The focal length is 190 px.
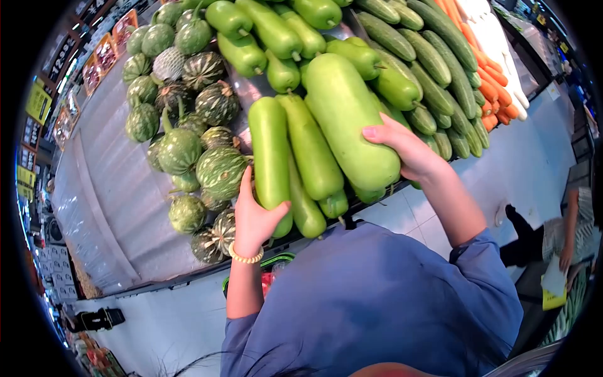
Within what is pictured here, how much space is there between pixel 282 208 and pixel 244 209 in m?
0.062

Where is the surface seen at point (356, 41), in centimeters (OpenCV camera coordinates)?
(11.2, -34.5, 37.1)

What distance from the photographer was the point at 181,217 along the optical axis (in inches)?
13.84

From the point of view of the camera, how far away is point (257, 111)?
334mm

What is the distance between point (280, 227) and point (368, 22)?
1.697 ft

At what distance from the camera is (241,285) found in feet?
0.938

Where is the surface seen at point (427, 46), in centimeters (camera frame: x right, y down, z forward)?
(27.4, -32.0, 30.5)

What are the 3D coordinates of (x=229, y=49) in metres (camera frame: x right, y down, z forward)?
(-0.170, -0.280, 0.307)

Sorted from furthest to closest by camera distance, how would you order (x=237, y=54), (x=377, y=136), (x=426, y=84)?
(x=426, y=84) → (x=237, y=54) → (x=377, y=136)

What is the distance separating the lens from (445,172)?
0.698 ft

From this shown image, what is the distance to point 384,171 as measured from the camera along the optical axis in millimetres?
213

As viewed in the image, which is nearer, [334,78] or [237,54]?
[334,78]

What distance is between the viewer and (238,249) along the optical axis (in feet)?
0.929

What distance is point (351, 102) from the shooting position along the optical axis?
210 mm

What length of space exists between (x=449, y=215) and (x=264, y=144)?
0.337 meters

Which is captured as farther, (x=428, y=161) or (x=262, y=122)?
(x=262, y=122)

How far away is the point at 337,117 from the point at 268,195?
0.180 m

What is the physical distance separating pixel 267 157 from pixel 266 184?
0.047 meters

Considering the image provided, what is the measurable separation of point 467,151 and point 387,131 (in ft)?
1.326

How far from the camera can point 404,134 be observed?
195 millimetres

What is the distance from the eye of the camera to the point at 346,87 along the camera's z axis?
0.682ft

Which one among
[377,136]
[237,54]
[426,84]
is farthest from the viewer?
[426,84]
